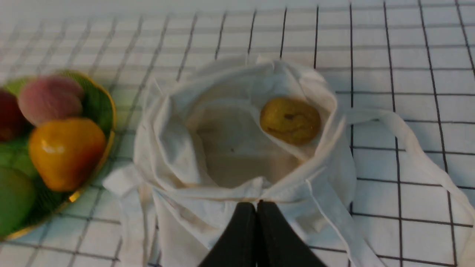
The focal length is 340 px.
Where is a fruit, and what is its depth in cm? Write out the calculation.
Location: (290, 120)
Edge pixels: (281, 140), (300, 100)
Size in the image = sqrt((300 - 281)^2 + (140 - 100)^2) = 44 px
Real size ≈ 5.2 cm
Depth = focal length * real size / size in the image = 340 * 5.2 / 44 = 40.2 cm
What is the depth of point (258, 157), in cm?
40.3
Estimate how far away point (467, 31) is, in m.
0.48
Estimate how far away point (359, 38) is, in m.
0.50
